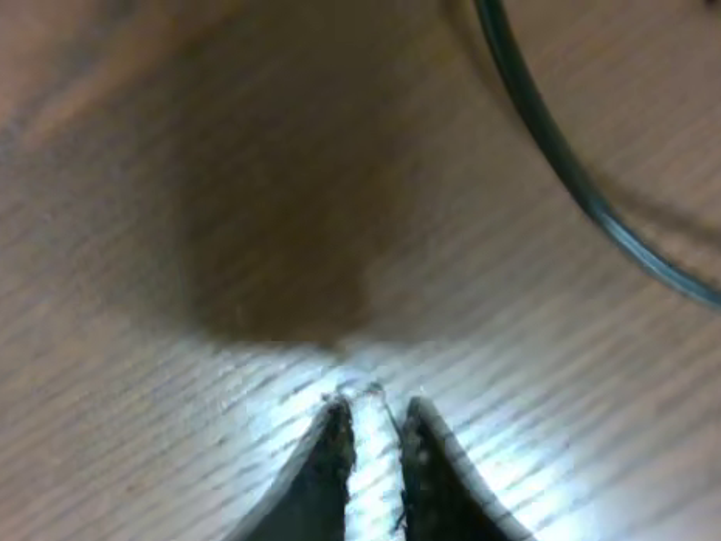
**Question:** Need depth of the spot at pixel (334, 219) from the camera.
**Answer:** 4.6 in.

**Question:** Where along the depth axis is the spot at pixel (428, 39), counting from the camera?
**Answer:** 4.4 in.

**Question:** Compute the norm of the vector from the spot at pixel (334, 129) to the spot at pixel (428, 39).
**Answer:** 1.1 in.

